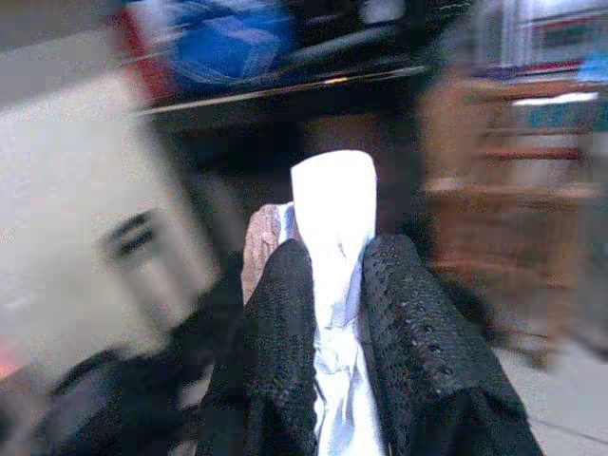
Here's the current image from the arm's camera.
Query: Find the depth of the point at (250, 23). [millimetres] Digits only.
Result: 854
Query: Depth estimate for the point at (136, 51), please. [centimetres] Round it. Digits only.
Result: 92
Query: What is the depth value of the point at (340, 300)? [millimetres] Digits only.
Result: 88
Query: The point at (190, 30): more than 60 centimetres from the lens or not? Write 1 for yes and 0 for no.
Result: 1
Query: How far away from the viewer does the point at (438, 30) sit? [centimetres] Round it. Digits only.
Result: 81
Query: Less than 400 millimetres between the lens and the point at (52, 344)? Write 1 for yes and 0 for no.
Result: 0
